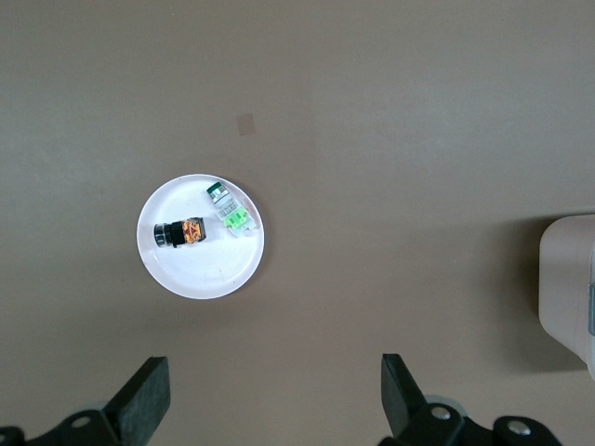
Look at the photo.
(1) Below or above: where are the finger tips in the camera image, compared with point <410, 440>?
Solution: Above.
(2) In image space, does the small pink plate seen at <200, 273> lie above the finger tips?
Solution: Yes.
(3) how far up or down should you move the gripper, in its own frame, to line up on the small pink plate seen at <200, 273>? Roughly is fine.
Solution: 4 centimeters down.
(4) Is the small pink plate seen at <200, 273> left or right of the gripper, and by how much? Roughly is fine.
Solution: 14 centimeters left.
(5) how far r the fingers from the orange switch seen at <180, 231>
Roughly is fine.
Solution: 39 centimeters.
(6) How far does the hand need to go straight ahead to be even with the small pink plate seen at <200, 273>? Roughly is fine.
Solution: 38 centimeters.
